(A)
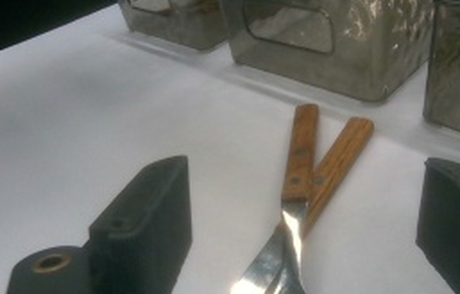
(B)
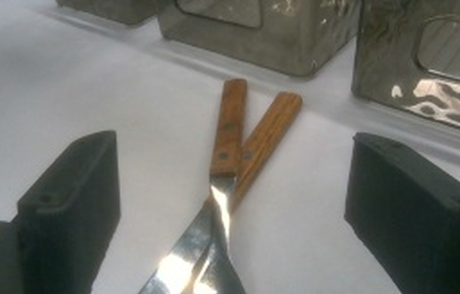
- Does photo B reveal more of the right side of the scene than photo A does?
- yes
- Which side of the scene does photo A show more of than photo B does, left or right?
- left
